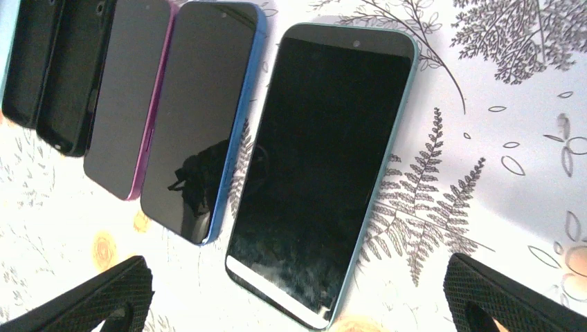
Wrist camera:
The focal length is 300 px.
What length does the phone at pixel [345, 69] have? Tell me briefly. It's 14cm long.
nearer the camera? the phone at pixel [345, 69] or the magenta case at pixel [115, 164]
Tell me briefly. Looks like the phone.
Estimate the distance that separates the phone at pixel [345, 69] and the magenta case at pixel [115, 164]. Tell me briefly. roughly 19cm
